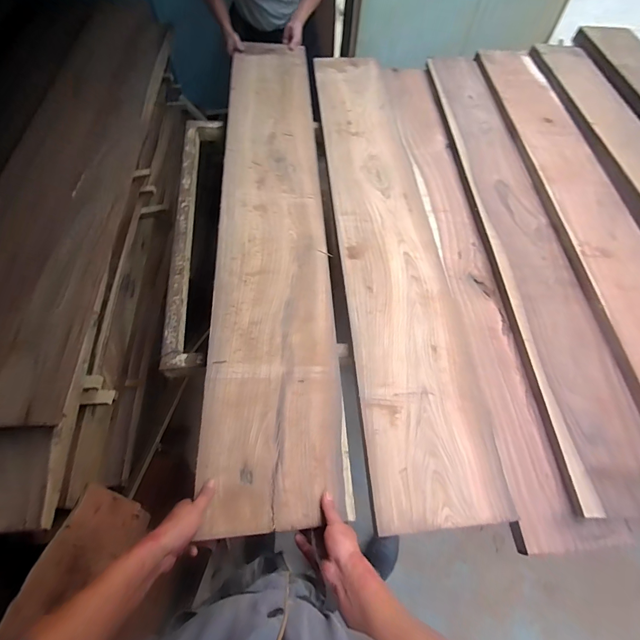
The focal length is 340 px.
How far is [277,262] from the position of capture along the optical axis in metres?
0.92

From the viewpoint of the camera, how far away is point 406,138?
1275mm

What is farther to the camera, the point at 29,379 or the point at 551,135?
the point at 551,135

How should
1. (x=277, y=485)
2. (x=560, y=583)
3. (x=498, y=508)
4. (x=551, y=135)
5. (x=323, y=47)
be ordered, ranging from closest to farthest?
(x=277, y=485) < (x=498, y=508) < (x=551, y=135) < (x=560, y=583) < (x=323, y=47)

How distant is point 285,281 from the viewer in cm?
88.7

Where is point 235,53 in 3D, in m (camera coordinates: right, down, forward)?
(-0.352, -1.107, 1.398)

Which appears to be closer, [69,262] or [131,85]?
[69,262]

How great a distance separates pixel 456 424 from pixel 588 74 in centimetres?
174.7

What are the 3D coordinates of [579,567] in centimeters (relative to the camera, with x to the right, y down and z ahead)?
(107.1, 102.4, 144.8)

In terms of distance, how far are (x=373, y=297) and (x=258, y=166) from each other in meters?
0.57

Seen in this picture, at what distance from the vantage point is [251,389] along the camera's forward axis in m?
0.74

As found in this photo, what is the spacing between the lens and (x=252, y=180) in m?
1.05

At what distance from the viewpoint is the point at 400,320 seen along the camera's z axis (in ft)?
3.01

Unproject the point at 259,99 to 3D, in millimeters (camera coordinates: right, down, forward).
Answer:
(-226, -823, 1261)

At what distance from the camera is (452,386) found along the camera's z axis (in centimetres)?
83.8

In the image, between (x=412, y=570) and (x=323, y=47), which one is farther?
(x=323, y=47)

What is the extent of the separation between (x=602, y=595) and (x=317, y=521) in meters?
1.58

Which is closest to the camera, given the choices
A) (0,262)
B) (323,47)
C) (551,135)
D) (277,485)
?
(277,485)

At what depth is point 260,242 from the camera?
3.079 feet

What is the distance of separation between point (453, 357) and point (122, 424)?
103.4 centimetres

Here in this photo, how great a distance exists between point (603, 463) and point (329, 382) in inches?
24.88

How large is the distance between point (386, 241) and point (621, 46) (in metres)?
1.75

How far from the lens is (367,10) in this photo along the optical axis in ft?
5.84
